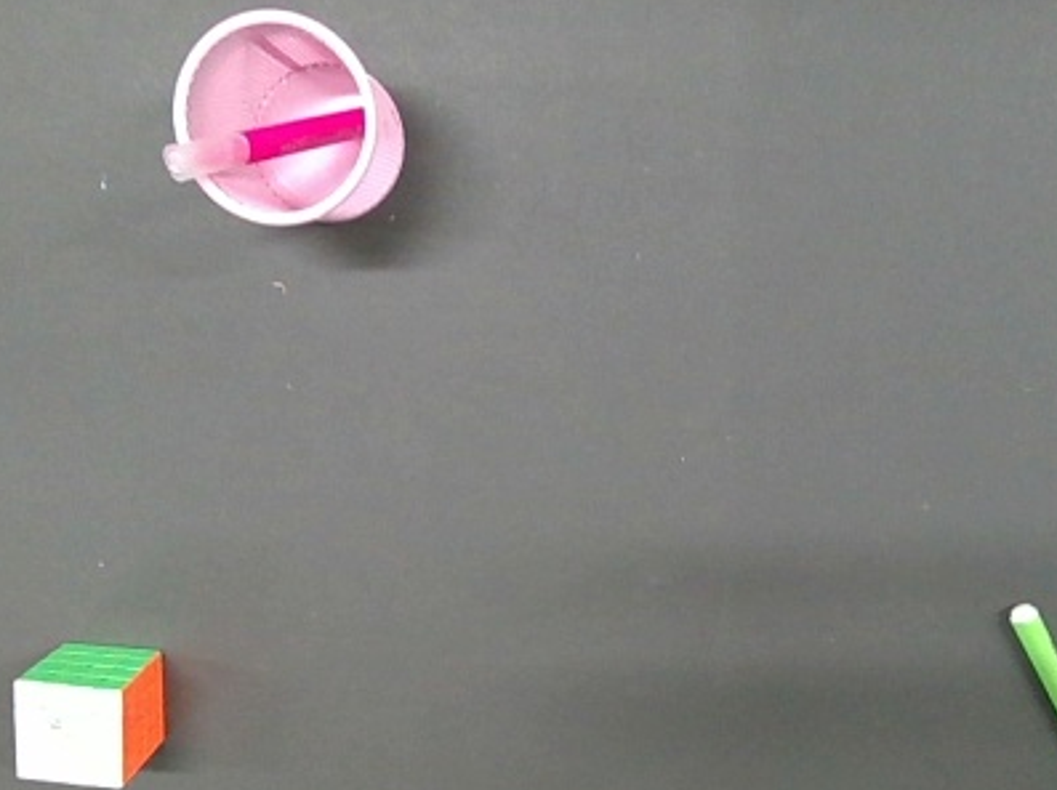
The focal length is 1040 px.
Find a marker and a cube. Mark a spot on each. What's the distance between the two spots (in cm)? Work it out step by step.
Marker: at (1026, 621), depth ≈ 58.6 cm
Cube: at (91, 706), depth ≈ 56.4 cm
Offset in the image plane ≈ 52.5 cm
Depth offset = 58.6 − 56.4 = 2.2 cm
Distance = √(offset in the image plane² + depth offset²) = √(52.5² + 2.2²) = 52.5 cm
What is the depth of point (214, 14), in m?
0.535
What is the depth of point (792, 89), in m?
0.533
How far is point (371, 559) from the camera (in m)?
0.600
